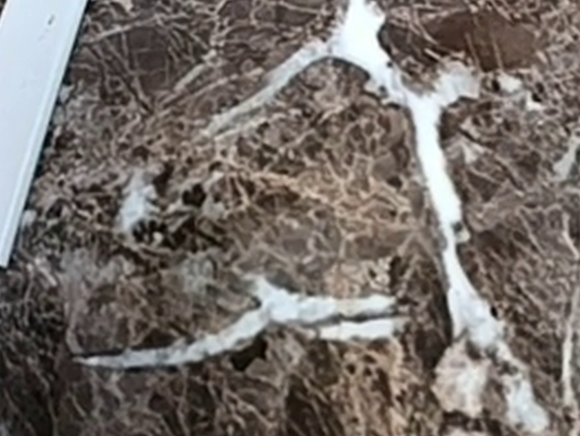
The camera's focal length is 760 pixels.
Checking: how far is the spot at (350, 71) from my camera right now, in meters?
About 0.176 meters
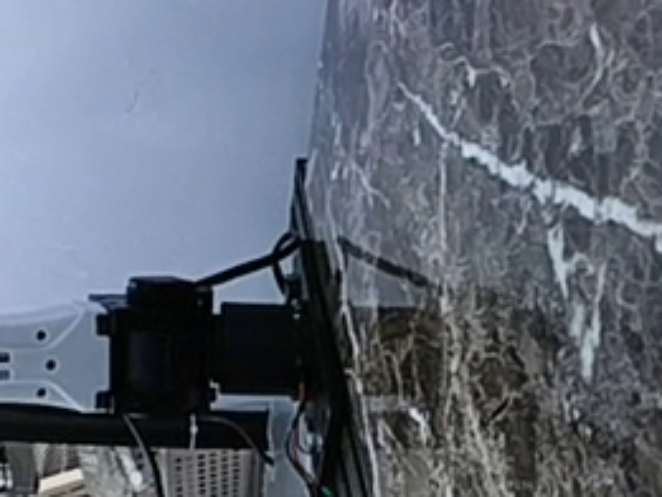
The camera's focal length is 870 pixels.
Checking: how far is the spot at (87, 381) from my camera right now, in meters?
About 0.516 meters
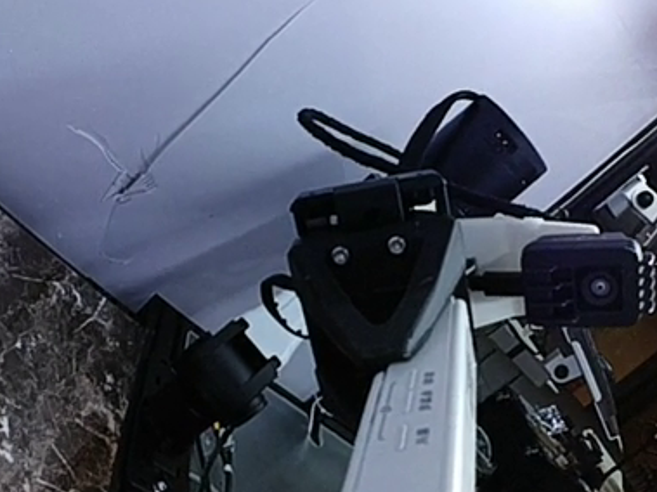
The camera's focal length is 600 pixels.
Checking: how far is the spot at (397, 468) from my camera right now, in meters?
About 0.115 meters
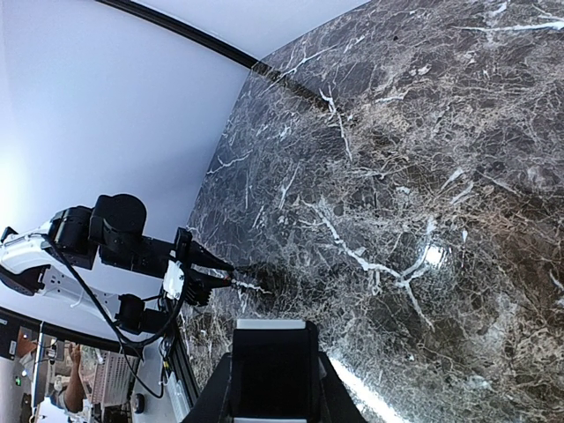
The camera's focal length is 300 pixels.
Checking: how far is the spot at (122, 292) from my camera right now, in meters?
About 0.844 meters
